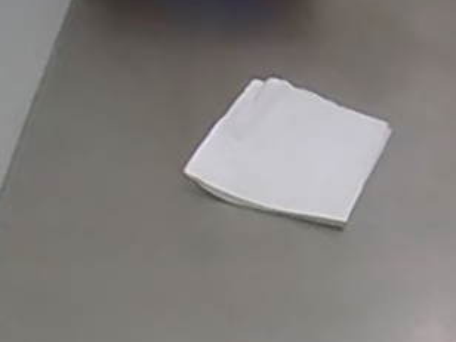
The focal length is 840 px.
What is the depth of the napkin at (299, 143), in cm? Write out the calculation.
Edge pixels: (211, 127), (364, 189)
True size ≈ 11.4 cm
Size in the image = sqrt((364 - 211)^2 + (189 - 127)^2) = 165 px
Depth = focal length * true size / size in the image = 840 * 11.4 / 165 = 58.0 cm
